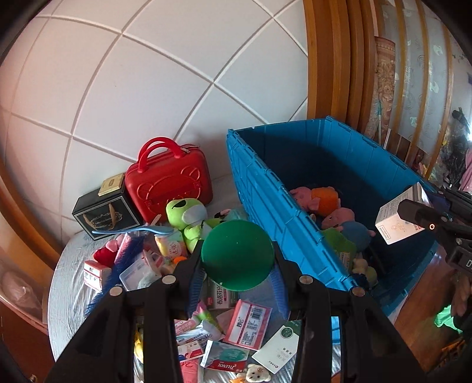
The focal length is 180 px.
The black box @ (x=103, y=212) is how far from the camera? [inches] approximately 22.1 in
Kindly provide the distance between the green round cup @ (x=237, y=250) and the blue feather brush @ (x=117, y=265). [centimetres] approximately 48.4 cm
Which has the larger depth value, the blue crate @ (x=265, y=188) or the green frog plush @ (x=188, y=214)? the green frog plush
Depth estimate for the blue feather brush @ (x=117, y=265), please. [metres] approximately 0.408 m
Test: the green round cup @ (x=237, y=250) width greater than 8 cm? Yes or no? no
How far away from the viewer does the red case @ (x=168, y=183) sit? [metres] approximately 0.573 m
